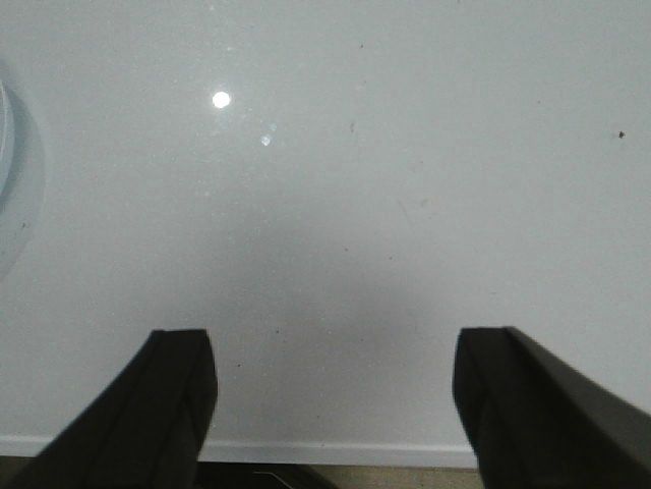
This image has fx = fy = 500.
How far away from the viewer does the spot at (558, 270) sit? 270 millimeters
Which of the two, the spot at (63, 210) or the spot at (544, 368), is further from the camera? The spot at (63, 210)
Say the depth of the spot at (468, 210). 282 millimeters
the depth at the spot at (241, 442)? 256 millimeters
